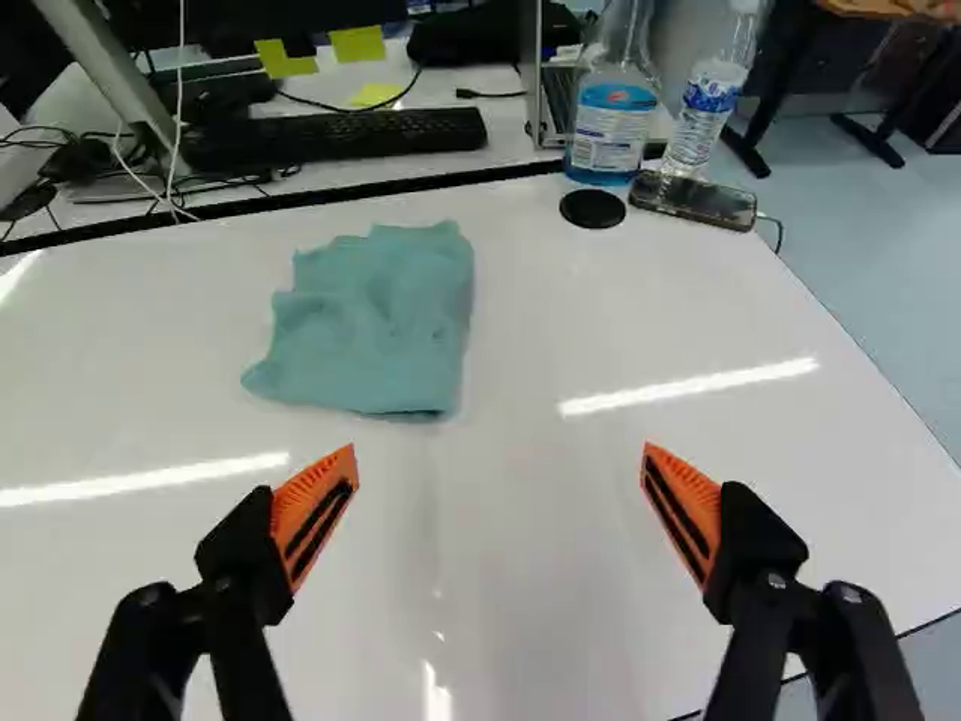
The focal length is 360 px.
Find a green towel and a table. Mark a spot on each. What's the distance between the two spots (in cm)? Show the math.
Green towel: pixel (367, 323), depth ≈ 35.4 cm
Table: pixel (541, 601), depth ≈ 24.7 cm
Gap in the image plane ≈ 26.1 cm
Depth gap = 35.4 - 24.7 = 10.7 cm
Distance = √(gap in the image plane² + depth gap²) = √(26.1² + 10.7²) = 28.2 cm
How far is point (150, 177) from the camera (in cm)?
50.9
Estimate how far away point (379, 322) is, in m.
0.359
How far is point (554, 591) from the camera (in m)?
0.250
